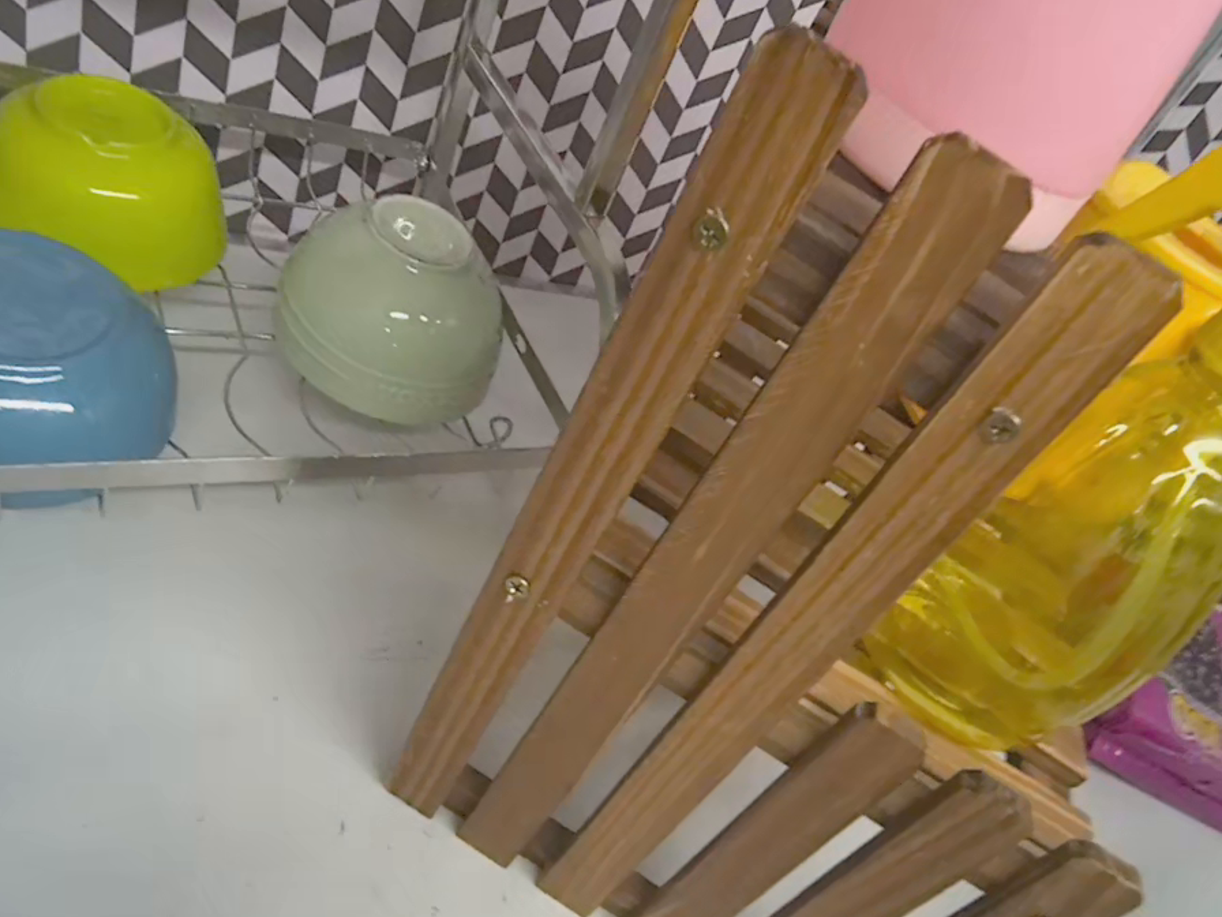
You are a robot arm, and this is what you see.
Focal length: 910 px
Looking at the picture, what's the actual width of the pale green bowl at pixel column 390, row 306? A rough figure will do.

104 mm.

